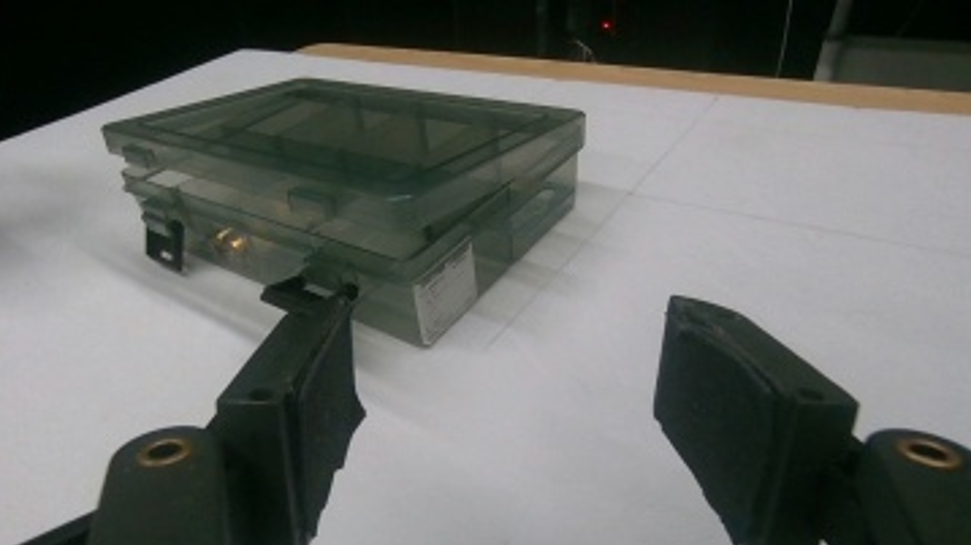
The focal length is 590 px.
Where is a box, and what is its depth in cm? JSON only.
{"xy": [391, 191], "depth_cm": 19.8}
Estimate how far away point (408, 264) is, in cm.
20.1
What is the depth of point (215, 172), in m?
0.243
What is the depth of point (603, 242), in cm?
27.1
